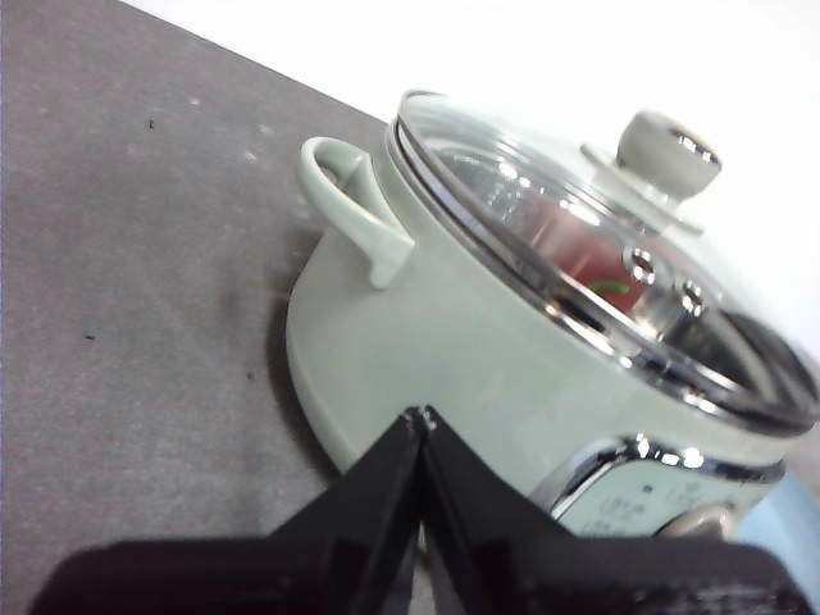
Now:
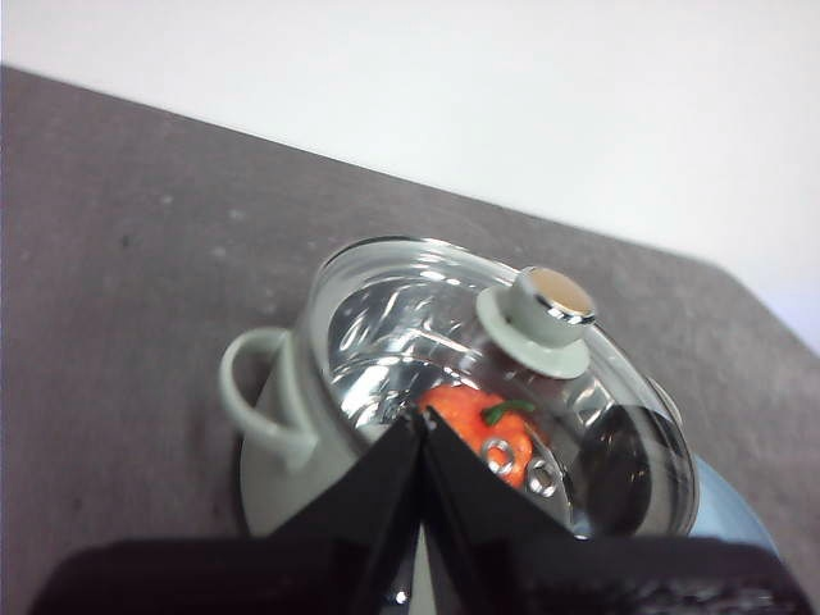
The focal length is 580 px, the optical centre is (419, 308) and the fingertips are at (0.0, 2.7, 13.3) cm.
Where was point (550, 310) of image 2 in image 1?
[682, 140]
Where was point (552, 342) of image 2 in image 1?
[676, 186]
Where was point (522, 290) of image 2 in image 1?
[646, 122]
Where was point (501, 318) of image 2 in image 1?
[613, 161]
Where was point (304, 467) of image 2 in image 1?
[395, 276]
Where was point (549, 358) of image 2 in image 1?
[667, 207]
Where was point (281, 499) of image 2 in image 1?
[356, 329]
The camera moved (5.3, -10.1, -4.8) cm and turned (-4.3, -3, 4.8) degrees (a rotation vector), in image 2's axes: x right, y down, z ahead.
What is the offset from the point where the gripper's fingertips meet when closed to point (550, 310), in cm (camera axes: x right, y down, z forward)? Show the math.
Same point in image 1: (682, 140)
Lens distortion: small
Without the rotation = (682, 140) rotated by (4.3, 3, -4.8) degrees = (709, 63)
Disparity in y = 63 − 310 = -247 px
Pixels from centre = 63 − 308 = -245 px
Depth = (focal length × move down − pixels from centre × move ahead) ÷ disparity = (580 × (-10.1) − (-245) × (-4.8)) ÷ (-247) = (-5858 − 1176) ÷ (-247) = -7034 ÷ (-247) = 28.5 cm
Right of the camera = (x − centre x) × depth ÷ focal length = (550 − 419) × 28.5 ÷ 580 = 6.4 cm
Down from the camera = (y − centre y) × depth ÷ focal length = (310 − 308) × 28.5 ÷ 580 = 0.1 cm
From the fingertips = (right, down, depth) − fingertips = (6.4, 0.1, 28.5) − (0.0, 2.7, 13.3) = (6.4, -2.6, 15.2) cm
Between the fingers? no
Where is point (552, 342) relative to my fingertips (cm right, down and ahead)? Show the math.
Same point in image 1: (676, 186)
Lens distortion: small
Without the rotation = (676, 186) rotated by (4.3, 3, -4.8) degrees = (705, 113)
Disparity in y = 113 − 342 = -229 px
Pixels from centre = 113 − 308 = -195 px
Depth = (focal length × move down − pixels from centre × move ahead) ÷ disparity = (580 × (-10.1) − (-195) × (-4.8)) ÷ (-229) = (-5858 − 936) ÷ (-229) = -6794 ÷ (-229) = 29.7 cm
Right of the camera = (x − centre x) × depth ÷ focal length = (552 − 419) × 29.7 ÷ 580 = 6.8 cm
Down from the camera = (y − centre y) × depth ÷ focal length = (342 − 308) × 29.7 ÷ 580 = 1.7 cm
From the fingertips = (right, down, depth) − fingertips = (6.8, 1.7, 29.7) − (0.0, 2.7, 13.3) = (6.8, -1.0, 16.4) cm
Between the fingers? no
